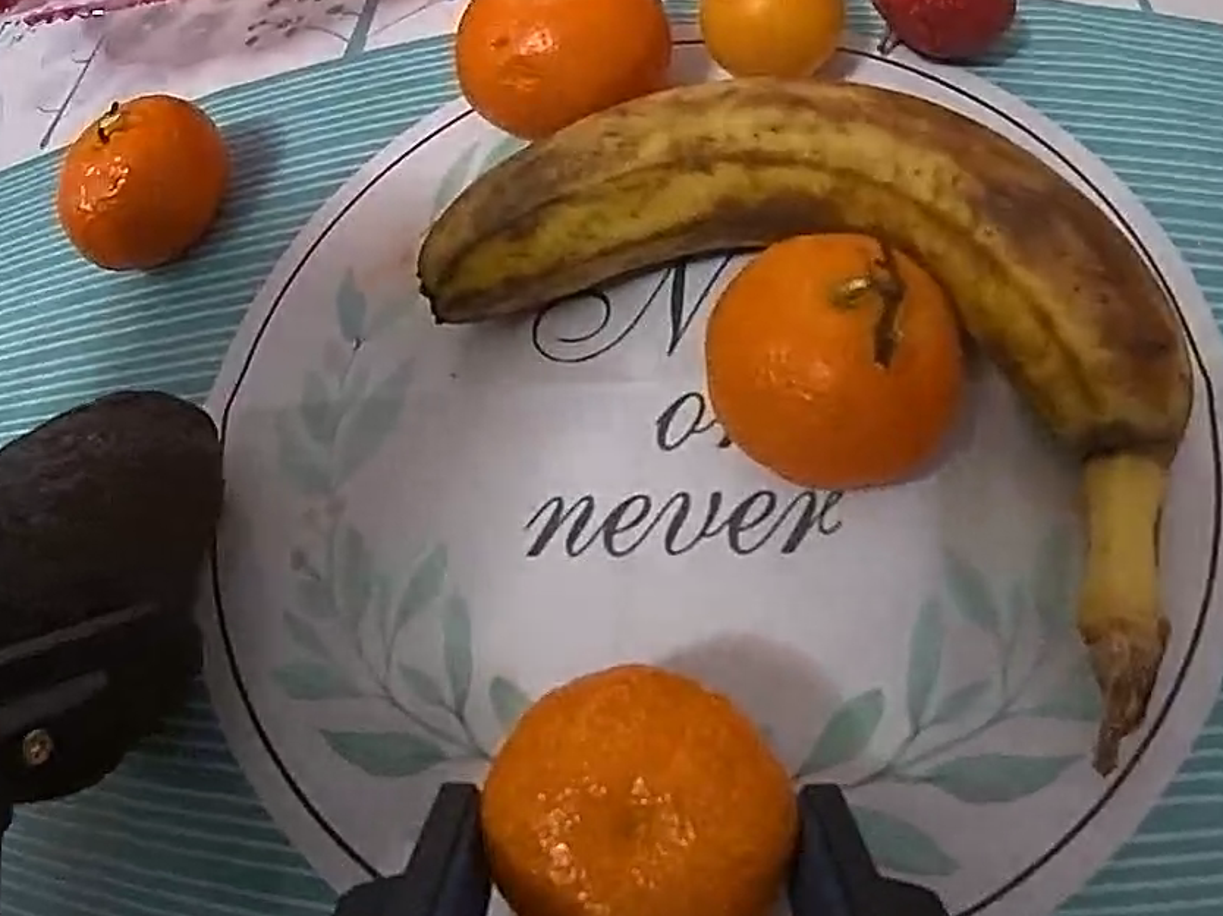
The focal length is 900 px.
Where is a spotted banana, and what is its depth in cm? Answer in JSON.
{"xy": [842, 211], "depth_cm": 13.5}
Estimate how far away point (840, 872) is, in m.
0.097
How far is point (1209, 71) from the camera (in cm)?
15.7
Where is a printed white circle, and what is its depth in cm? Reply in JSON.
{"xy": [373, 387], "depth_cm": 16.9}
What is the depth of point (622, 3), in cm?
15.1
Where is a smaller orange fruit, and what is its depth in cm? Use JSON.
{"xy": [772, 9], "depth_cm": 15.2}
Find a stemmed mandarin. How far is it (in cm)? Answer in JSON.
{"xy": [835, 358], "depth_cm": 11.8}
